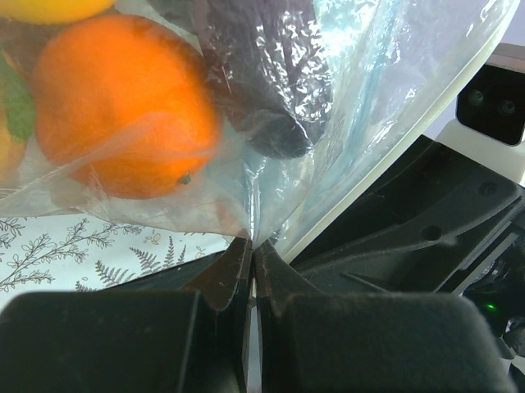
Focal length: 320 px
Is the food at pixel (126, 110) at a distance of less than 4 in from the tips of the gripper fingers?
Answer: yes
